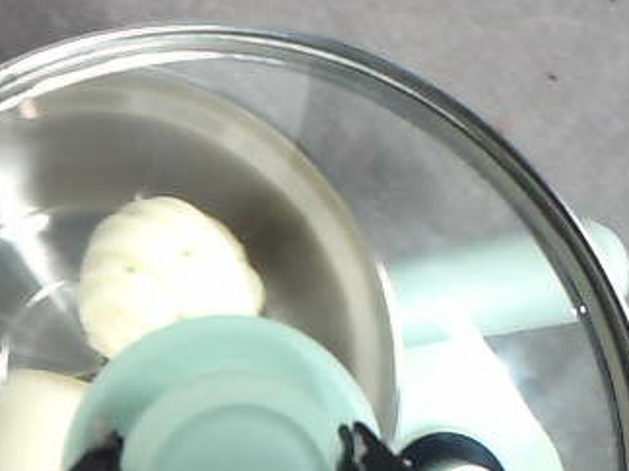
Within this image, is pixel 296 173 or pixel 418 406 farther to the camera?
pixel 418 406

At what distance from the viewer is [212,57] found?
6.80 inches

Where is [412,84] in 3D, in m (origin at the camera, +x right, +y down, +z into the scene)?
(0.018, -0.029, 0.171)

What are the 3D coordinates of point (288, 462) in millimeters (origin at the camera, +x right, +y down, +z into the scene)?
(-3, 27, 104)

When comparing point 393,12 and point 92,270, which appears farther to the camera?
point 393,12

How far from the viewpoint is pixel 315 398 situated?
11.2 cm

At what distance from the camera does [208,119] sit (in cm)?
19.0

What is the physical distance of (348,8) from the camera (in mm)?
406

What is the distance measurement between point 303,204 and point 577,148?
24.7 centimetres

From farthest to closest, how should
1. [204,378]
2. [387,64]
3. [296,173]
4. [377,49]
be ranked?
[377,49] → [296,173] → [387,64] → [204,378]

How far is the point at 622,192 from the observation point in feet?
1.37

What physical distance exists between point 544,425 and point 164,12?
0.762ft

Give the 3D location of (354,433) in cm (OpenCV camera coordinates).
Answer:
(0.5, 2.6, 11.7)

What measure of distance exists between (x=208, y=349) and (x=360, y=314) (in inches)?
3.81

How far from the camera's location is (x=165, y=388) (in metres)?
0.11

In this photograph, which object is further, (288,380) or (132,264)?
(132,264)

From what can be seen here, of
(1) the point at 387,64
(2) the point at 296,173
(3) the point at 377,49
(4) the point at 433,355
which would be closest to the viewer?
(1) the point at 387,64

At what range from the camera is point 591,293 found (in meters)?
0.17

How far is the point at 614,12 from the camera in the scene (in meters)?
0.44

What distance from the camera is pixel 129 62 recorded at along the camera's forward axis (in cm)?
17.1

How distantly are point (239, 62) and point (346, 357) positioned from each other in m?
0.08

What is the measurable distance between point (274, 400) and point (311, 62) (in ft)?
0.29

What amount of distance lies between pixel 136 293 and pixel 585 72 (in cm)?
28.7
